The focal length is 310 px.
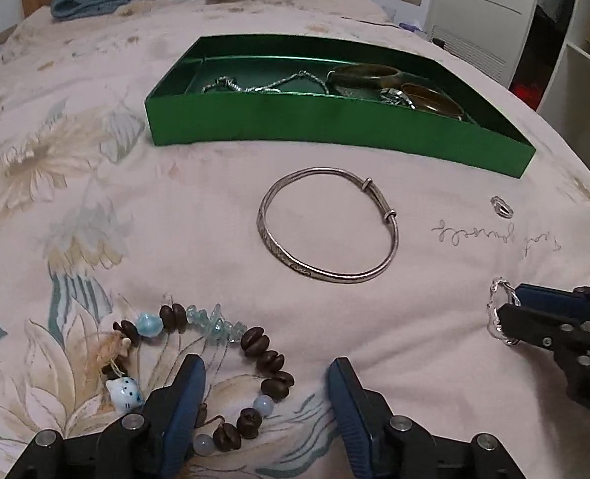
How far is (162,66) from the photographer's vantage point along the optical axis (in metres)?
0.286

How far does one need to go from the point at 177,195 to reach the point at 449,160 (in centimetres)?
18.5

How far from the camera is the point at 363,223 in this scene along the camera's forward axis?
0.478 ft

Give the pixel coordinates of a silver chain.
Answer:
(286, 79)

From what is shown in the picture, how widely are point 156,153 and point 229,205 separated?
68mm

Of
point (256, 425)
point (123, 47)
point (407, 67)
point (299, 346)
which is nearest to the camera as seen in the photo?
point (256, 425)

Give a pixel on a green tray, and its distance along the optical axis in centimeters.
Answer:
[338, 117], 18.0 centimeters

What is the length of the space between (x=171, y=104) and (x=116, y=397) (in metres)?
0.158

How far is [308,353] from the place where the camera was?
10.0cm

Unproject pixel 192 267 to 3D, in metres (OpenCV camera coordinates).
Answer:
(-0.041, 0.010, 0.118)

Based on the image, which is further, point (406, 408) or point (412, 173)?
point (412, 173)

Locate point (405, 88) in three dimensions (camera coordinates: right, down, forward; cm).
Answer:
(11.0, -15.2, 26.3)

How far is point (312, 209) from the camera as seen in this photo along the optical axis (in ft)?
0.484

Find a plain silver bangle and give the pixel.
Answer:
[329, 231]

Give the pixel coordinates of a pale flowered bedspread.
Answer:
(11,184)

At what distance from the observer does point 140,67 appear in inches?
11.50

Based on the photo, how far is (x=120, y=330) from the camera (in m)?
0.093

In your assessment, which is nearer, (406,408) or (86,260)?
(406,408)

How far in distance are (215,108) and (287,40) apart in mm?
221

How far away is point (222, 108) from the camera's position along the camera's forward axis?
0.551ft

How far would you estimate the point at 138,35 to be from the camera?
0.464 m
